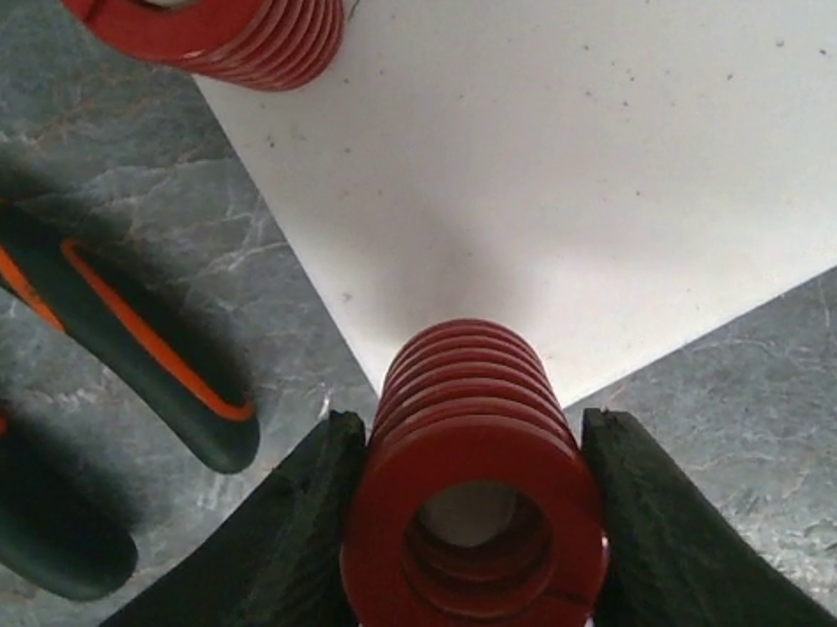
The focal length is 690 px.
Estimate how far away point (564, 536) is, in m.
0.081
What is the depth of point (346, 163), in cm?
14.5
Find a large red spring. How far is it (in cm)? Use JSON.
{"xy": [470, 435], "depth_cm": 8.0}
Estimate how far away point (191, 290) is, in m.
0.159
